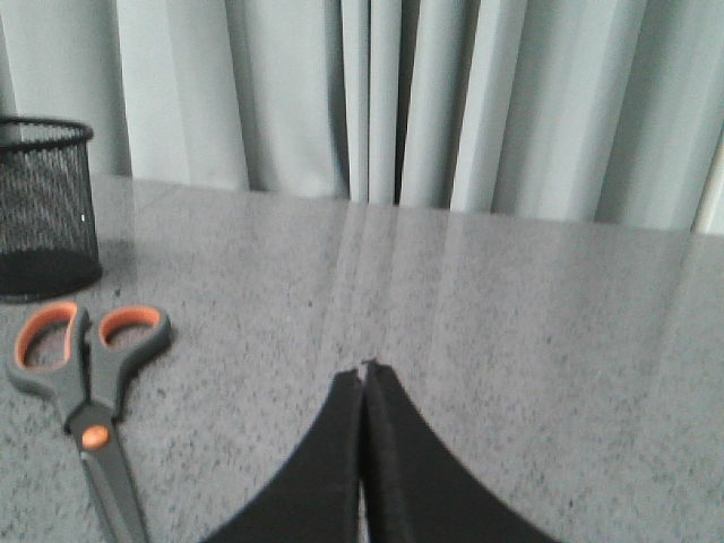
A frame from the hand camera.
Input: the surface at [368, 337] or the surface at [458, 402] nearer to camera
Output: surface at [458, 402]
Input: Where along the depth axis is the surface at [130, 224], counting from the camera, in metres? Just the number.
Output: 0.486
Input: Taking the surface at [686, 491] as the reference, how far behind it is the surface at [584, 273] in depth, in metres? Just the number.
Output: 0.226
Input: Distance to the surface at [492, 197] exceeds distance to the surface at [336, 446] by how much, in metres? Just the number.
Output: 0.557
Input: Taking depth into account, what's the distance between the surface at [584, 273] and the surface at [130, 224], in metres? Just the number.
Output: 0.390
